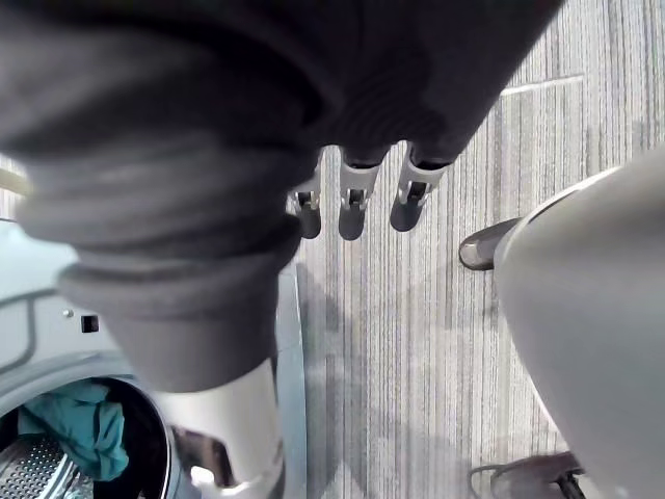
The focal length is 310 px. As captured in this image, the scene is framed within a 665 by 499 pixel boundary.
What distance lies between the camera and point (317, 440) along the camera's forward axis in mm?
685

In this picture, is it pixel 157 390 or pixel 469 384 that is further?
pixel 469 384

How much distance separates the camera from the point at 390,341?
0.61 meters

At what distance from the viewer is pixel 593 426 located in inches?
5.31

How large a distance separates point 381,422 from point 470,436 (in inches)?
6.28

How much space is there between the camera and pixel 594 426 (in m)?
0.13

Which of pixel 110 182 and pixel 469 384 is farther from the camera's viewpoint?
pixel 469 384

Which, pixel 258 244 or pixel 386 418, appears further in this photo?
pixel 386 418

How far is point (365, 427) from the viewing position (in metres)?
0.64

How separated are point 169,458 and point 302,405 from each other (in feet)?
0.87

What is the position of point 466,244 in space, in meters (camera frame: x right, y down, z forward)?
(0.245, -0.030, 0.542)

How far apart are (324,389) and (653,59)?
0.78 metres

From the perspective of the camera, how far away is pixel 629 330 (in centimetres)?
12.0

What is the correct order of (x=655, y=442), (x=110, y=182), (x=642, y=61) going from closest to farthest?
(x=110, y=182) < (x=655, y=442) < (x=642, y=61)

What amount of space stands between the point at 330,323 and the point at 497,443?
1.181 ft

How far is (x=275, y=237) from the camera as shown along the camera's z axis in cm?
6.1

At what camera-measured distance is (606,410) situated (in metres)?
0.13

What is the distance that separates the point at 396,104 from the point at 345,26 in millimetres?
31

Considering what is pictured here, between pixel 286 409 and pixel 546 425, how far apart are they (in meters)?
0.44

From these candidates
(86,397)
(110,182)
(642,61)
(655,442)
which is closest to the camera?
(110,182)

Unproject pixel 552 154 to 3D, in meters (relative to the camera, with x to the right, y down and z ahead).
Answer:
(0.361, -0.171, 0.497)

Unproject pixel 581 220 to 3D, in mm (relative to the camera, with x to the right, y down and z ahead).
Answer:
(125, -20, 152)

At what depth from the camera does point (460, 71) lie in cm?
6.8
